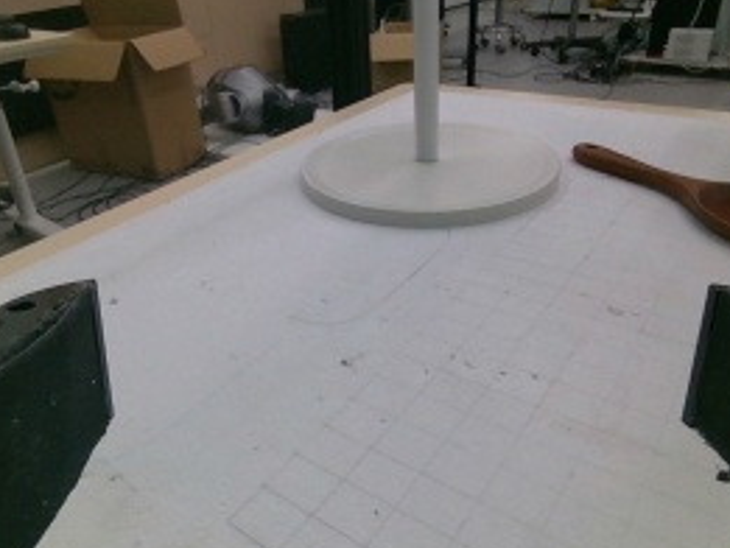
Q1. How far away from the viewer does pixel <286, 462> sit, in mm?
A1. That's 241 millimetres.

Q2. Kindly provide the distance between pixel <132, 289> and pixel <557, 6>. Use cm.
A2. Around 428.8 centimetres.

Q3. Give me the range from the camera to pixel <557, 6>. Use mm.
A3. The depth is 4016 millimetres.

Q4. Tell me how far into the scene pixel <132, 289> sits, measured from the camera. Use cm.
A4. Looks like 36.7 centimetres.

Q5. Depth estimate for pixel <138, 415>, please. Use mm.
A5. Roughly 267 millimetres.

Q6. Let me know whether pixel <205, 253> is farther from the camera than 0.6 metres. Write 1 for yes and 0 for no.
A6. 0

